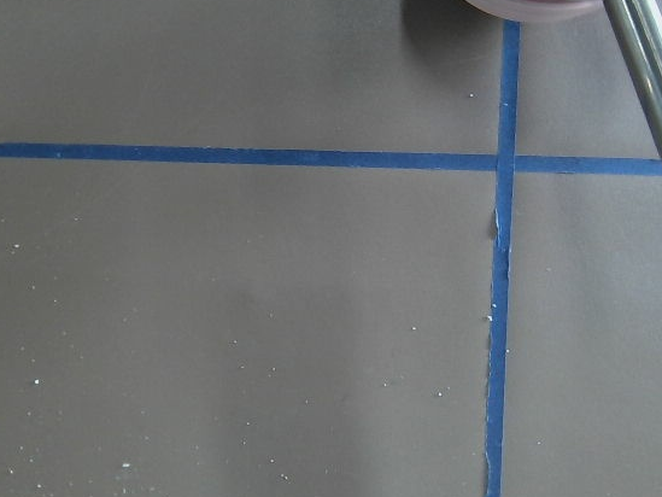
Query: Report the depth value at the spot at (220, 300). (Unit: centimetres)
Result: 35.8 centimetres
Query: How far does the spot at (617, 250) lie from the point of view of this shot? (Unit: centimetres)
Result: 33.5 centimetres
Query: Estimate depth: the spot at (144, 249). (Unit: centimetres)
Result: 36.3 centimetres
Query: The spot at (444, 240) is how far from the camera? (Unit: centimetres)
Result: 34.5 centimetres
Query: Estimate how far from the lens the spot at (12, 273) is. (Unit: centimetres)
Result: 37.2 centimetres
Query: How far is the spot at (242, 259) from the spot at (444, 240)? (Unit: centimetres)
Result: 12.8 centimetres
Query: What's the depth to the spot at (141, 255)? (Unit: centimetres)
Result: 36.3 centimetres
Query: Let me know the depth of the spot at (242, 259). (Unit: centimetres)
Result: 35.7 centimetres
